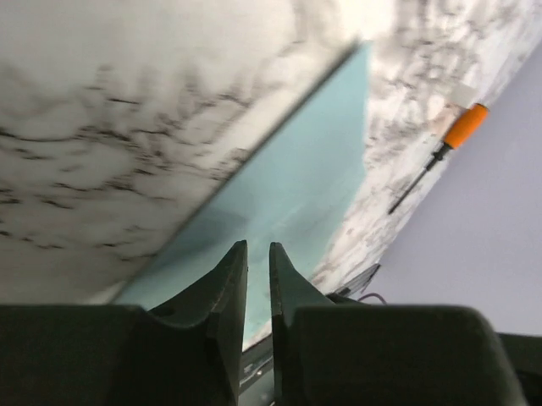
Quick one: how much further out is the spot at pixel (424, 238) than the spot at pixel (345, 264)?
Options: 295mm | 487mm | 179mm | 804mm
295mm
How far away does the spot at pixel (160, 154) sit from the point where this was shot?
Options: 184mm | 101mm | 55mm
101mm
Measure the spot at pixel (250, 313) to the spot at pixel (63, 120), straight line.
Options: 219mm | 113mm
219mm
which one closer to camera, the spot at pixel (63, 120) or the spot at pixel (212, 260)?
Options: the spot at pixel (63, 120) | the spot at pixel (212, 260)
the spot at pixel (63, 120)
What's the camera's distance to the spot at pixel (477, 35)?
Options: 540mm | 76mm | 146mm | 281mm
281mm
